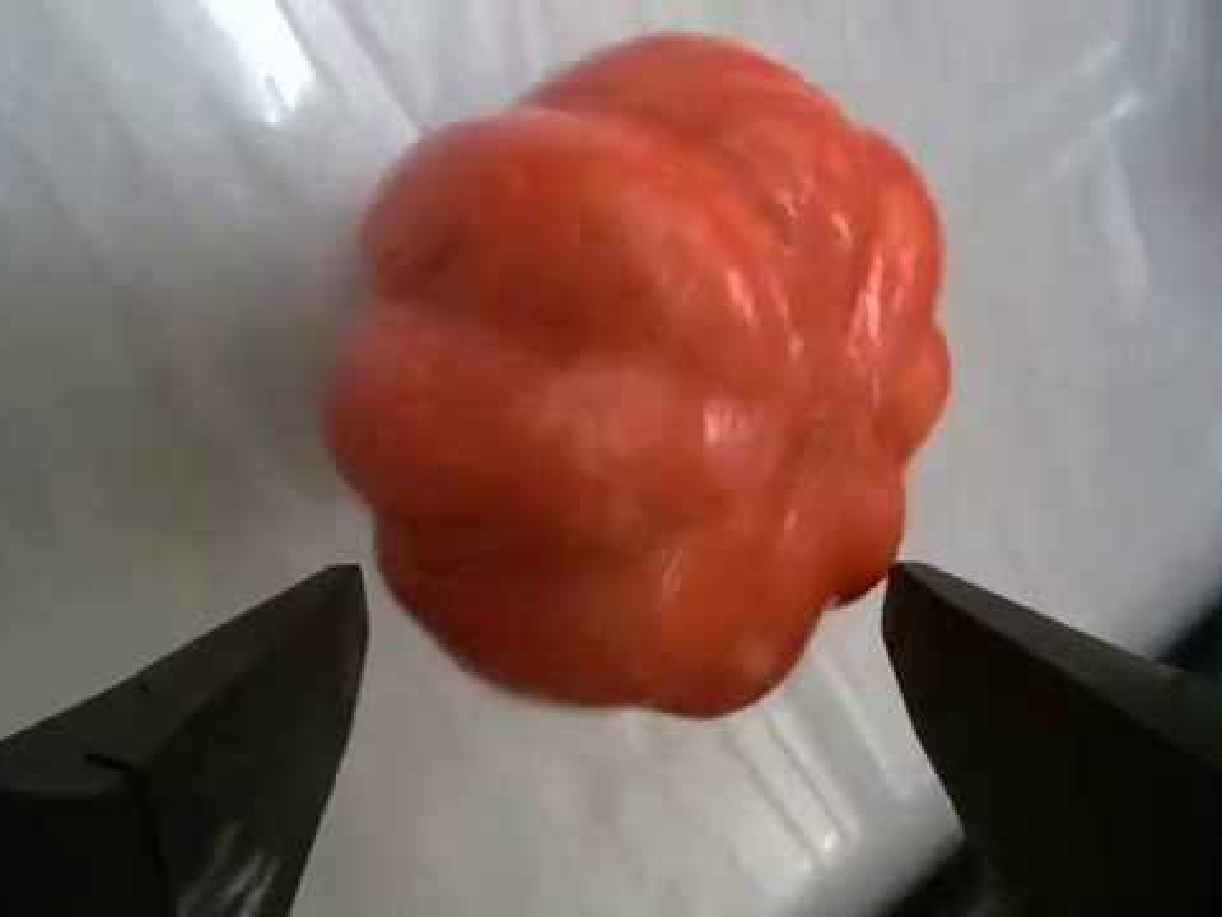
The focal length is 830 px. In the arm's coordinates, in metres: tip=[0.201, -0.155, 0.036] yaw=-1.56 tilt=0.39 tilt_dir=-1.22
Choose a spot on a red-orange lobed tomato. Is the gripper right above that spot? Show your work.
Red-orange lobed tomato: pixel (645, 357)
Where the gripper would land: (624, 608)
Error right in the image ≈ -0.010 m (measured in the arm's xy plane; from this camera angle, the point appears right of the landing spot)
Error up in the image ≈ 0.035 m
Image right, in the arm's axes = (cos(yaw), sin(yaw)) = (cos(-1.56), sin(-1.56)) = (0.011, -1.000)
Image up, in the arm's axes = (-sin(yaw), cos(yaw)) = (1.000, 0.011)
Move = error right · image right + error up · image up = -0.010 · (0.011, -1.000) + 0.035 · (1.000, 0.011) = (0.035, 0.010) m
Target = tip + move = (0.201, -0.155) + (0.035, 0.010) = (0.236, -0.145) m
Length of the move = √(0.035² + 0.010²) = 0.036 m
Lined up (within 0.02 m)? 0.036 ≥ 0.02, so no
